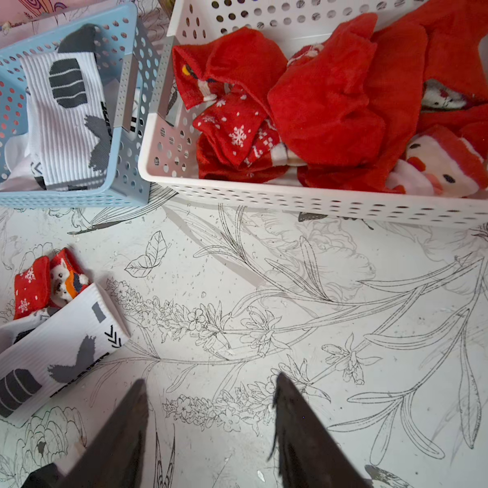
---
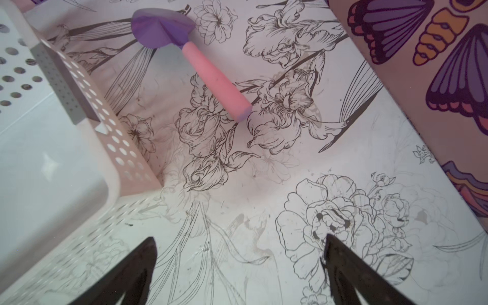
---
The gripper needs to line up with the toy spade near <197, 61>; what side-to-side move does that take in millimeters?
48 mm to the left.
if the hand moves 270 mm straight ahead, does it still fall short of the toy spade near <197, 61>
No.
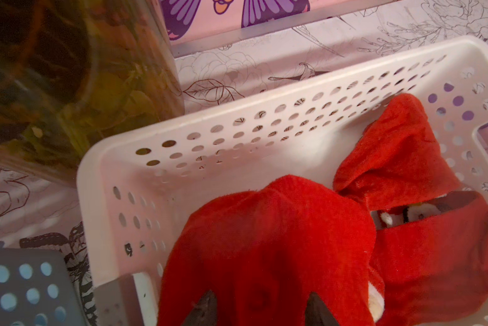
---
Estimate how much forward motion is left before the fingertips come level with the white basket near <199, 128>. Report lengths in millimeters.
~62 mm.
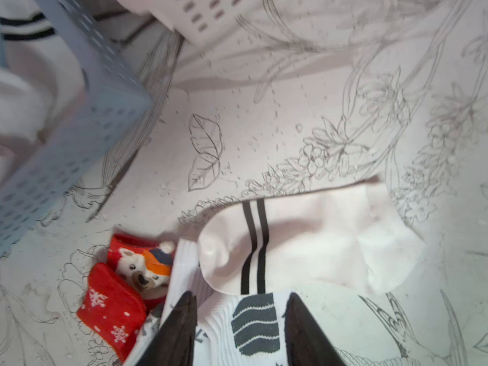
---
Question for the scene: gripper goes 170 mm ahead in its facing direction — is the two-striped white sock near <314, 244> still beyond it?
No.
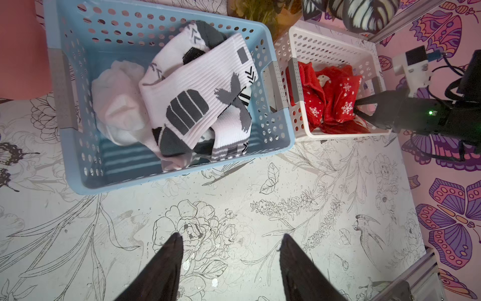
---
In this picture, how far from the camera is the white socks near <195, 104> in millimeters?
~227 mm.
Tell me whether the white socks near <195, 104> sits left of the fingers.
Yes.
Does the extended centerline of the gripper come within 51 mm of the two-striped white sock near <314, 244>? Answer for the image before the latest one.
No.
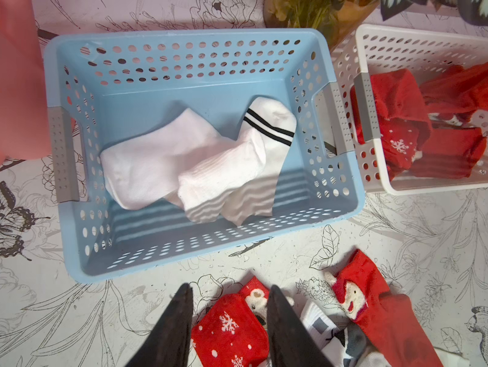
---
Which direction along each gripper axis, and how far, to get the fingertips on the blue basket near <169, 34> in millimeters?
62 mm to the left / 117 mm up / 188 mm forward.
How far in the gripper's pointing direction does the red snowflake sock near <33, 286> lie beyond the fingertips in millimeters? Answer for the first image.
~241 mm.
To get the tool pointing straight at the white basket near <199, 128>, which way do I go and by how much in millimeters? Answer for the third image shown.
36 mm to the left / 59 mm up.
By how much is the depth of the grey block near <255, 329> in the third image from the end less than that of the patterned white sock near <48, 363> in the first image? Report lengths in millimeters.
136 mm.
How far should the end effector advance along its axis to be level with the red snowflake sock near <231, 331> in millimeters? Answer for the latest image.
~76 mm.
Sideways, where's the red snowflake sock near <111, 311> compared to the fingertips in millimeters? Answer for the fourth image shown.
123 mm to the left.
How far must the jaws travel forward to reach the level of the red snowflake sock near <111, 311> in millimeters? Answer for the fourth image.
~78 mm.
